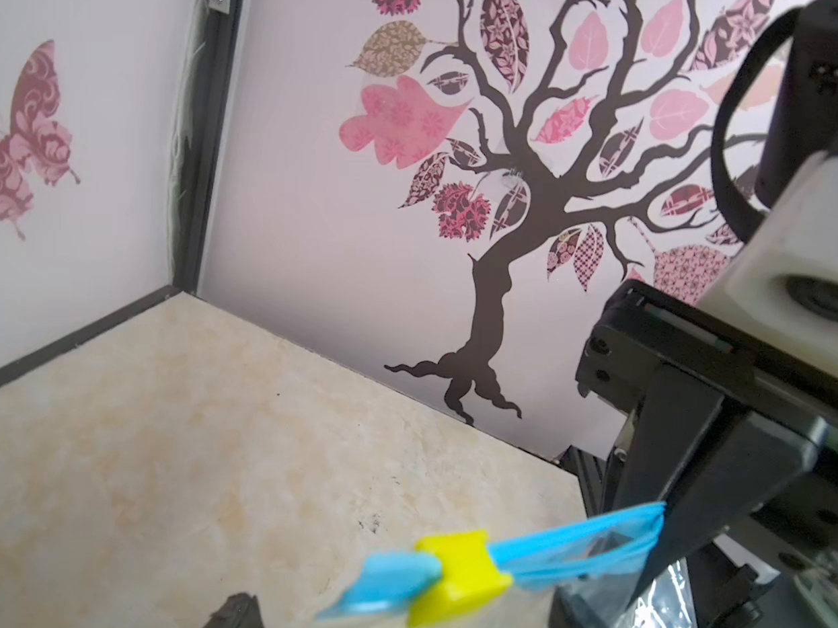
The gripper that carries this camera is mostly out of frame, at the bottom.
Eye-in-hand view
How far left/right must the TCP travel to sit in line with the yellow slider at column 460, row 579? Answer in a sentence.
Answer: The lateral move that lines the hand up with the yellow slider at column 460, row 579 is 0.5 inches to the right.
